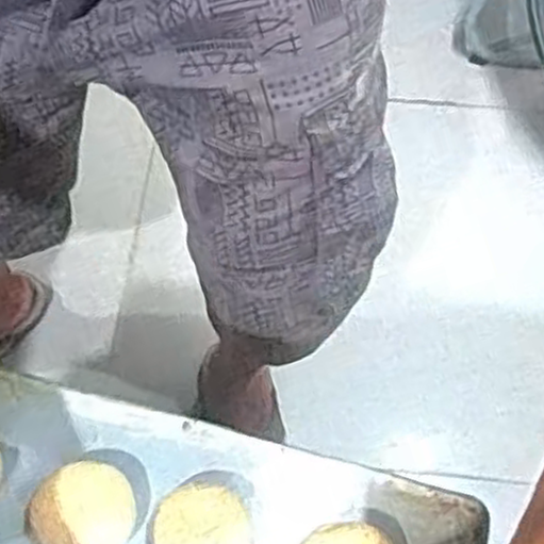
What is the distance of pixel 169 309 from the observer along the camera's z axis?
114.7 centimetres

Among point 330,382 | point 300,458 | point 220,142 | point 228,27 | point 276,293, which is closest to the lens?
point 300,458

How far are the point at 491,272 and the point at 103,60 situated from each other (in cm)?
71.6

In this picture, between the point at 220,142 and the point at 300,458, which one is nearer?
the point at 300,458

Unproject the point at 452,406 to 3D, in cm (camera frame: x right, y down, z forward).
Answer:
(23.1, 17.2, 105.5)

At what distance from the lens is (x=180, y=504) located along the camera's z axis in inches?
15.31

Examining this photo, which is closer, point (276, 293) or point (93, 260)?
point (276, 293)

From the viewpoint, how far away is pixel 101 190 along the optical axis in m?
1.18

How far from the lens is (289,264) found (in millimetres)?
599

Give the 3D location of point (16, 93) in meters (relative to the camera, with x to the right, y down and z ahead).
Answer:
(-0.178, -0.123, 0.577)

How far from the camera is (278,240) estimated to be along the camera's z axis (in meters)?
0.58

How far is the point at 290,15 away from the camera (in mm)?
483

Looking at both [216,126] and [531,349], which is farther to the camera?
[531,349]

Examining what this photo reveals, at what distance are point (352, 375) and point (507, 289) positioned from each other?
236mm

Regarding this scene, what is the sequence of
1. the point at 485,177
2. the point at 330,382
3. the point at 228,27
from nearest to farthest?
1. the point at 228,27
2. the point at 330,382
3. the point at 485,177

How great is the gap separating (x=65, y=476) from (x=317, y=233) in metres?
0.26

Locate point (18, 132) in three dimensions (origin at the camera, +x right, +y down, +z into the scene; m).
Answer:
(-0.189, -0.103, 0.618)

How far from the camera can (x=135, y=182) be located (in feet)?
3.90

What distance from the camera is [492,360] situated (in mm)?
1072

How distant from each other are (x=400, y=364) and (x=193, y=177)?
583 millimetres

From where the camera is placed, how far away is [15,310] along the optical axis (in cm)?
102.1

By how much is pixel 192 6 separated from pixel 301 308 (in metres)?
0.24

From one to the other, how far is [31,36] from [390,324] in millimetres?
680
